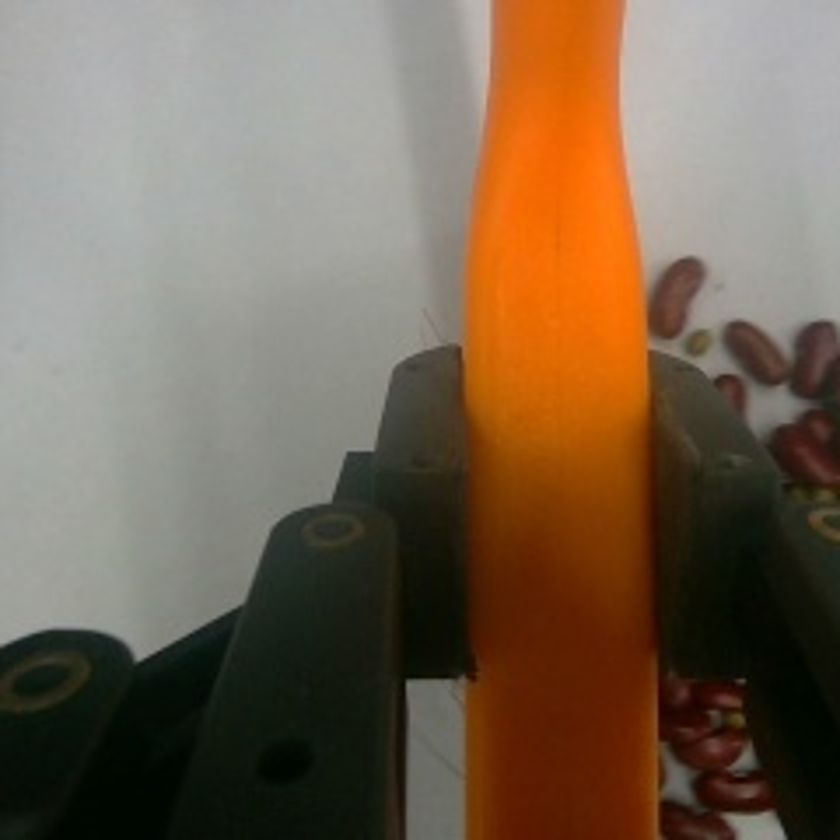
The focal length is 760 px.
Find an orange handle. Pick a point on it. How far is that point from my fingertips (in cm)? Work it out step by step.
Where the fingertips would meet: at (545, 463), depth ≈ 11.2 cm
Orange handle: at (561, 698), depth ≈ 8.2 cm
Forward = object depth - fingertip depth = 8.2 - 11.2 = -3.0 cm
Right of the fingertips ≈ -0.1 cm
Down from the fingertips ≈ 2.3 cm
Distance = √(forward² + right² + down²) = √((-3.0)² + (-0.1)² + 2.3²) = 3.8 cm
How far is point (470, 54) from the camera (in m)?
0.161
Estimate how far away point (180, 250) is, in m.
0.164
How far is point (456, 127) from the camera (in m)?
0.160
